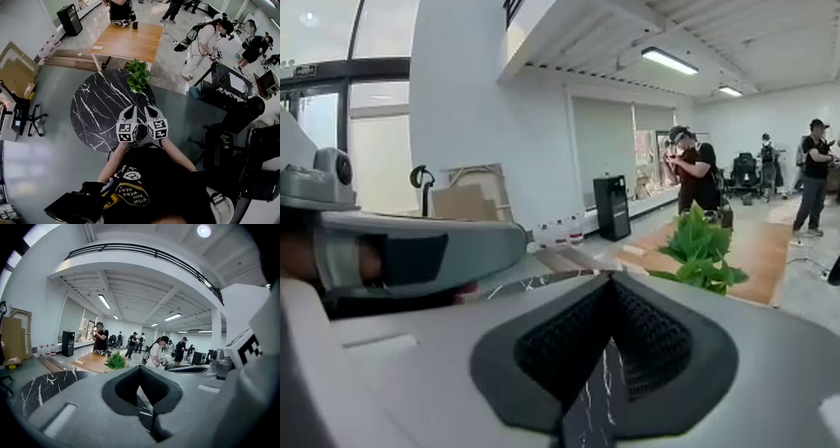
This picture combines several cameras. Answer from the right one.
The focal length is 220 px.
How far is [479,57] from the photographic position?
8.272 ft

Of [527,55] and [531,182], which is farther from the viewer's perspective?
[531,182]

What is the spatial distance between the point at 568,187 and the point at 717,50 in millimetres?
3267

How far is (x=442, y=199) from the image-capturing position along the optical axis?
8.597 ft

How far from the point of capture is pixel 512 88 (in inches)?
112.00

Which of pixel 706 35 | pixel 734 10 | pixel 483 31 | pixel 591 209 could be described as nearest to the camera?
pixel 734 10

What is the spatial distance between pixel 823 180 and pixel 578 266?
3508mm

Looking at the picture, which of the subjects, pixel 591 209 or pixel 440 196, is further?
pixel 591 209

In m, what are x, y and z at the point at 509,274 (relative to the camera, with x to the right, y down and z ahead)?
(-0.554, 0.562, 2.536)

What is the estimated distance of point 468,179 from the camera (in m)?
2.818

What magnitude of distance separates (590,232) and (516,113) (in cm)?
232.6

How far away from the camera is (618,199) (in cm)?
349.9

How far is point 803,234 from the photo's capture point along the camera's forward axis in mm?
2055

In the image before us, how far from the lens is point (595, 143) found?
3.841 m

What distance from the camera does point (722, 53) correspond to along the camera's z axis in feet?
6.894

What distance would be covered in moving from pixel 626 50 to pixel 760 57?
2.463 metres

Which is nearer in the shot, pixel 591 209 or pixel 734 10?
pixel 734 10

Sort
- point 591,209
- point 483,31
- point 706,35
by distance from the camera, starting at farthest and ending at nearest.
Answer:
1. point 591,209
2. point 483,31
3. point 706,35

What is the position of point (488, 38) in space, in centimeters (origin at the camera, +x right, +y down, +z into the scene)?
(-117.4, -250.9, 248.7)

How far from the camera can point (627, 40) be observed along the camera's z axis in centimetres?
204.6

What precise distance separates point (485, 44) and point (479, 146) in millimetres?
1474

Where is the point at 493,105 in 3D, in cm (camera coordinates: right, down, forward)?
(-98.5, -156.1, 279.8)

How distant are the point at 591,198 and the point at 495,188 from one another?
1.729 metres
